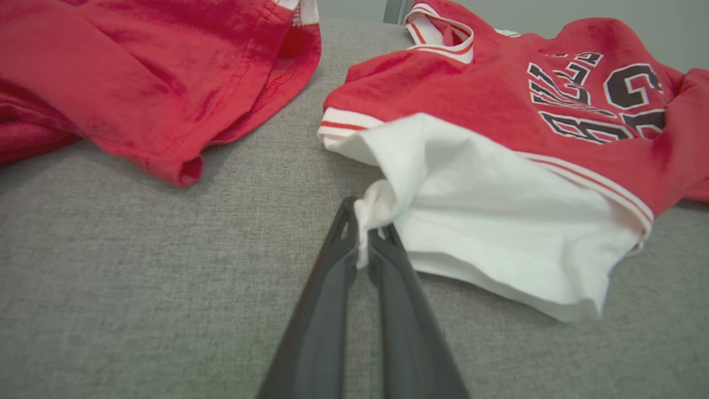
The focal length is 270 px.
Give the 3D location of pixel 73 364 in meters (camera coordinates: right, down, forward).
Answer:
(-0.087, 0.054, 0.077)

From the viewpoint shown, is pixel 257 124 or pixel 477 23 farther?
pixel 477 23

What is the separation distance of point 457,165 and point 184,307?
0.111 meters

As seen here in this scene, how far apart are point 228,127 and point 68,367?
0.106m

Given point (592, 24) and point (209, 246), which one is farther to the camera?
point (592, 24)

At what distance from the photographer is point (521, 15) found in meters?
0.582

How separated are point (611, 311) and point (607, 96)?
20.2 cm

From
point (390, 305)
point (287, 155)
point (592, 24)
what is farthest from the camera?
point (592, 24)

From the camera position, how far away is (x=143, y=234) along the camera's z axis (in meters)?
0.103

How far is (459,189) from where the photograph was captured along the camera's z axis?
105 millimetres

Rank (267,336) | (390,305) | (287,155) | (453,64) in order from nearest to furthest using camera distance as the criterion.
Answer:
(390,305) → (267,336) → (287,155) → (453,64)

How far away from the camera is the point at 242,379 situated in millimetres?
82

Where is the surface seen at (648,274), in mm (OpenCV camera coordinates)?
(142, 41, 123)

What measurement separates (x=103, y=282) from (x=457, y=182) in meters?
0.134

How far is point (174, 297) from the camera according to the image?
9.2 centimetres

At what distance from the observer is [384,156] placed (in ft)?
0.306

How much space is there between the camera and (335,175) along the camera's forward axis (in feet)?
0.434

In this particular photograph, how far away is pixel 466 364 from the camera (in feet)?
0.305

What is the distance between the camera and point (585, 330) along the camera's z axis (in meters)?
0.105

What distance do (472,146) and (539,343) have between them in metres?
0.079

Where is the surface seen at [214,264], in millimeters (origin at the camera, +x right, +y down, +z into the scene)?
(-52, 27, 100)

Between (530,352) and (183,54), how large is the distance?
8.12 inches
